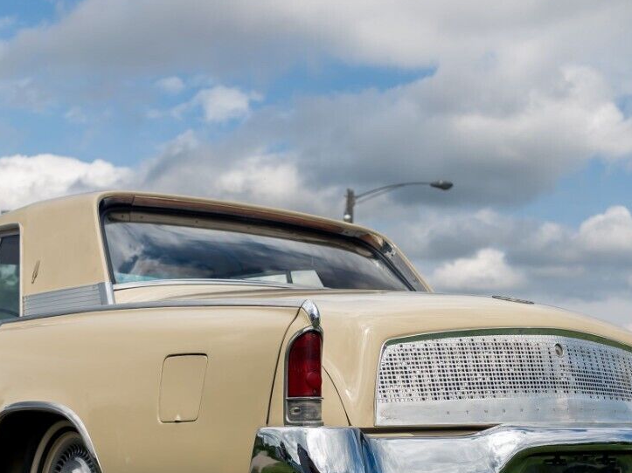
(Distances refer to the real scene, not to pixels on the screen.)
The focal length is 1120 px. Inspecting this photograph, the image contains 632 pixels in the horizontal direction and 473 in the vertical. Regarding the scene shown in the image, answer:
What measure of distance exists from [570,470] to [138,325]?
1520 millimetres

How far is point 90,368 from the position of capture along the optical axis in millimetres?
3979

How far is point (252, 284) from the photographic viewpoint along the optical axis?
464 centimetres

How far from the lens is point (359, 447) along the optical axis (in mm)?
3205

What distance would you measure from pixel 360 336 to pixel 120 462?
94 centimetres

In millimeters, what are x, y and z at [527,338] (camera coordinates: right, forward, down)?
(701, 3656, 337)

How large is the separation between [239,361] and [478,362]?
2.51ft

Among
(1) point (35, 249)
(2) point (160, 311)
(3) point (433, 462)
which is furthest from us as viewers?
(1) point (35, 249)

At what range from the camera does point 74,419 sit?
3.97 m

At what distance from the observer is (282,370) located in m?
3.33

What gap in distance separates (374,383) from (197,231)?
1.71 meters

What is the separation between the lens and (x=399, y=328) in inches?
138

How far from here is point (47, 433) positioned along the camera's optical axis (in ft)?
14.3

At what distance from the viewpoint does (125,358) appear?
382 cm

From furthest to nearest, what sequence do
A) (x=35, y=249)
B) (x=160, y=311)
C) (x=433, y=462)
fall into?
1. (x=35, y=249)
2. (x=160, y=311)
3. (x=433, y=462)

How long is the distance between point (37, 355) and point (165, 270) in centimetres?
59

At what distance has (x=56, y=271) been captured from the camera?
4.71 meters

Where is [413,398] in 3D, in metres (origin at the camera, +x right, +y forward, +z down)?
(0.30, 3.41, 0.50)

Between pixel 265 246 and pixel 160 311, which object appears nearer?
pixel 160 311

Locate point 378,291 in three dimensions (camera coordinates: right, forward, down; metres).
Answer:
(0.27, 4.77, 0.23)

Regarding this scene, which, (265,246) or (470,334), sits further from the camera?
(265,246)

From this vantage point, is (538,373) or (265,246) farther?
(265,246)

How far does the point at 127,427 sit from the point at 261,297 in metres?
0.72
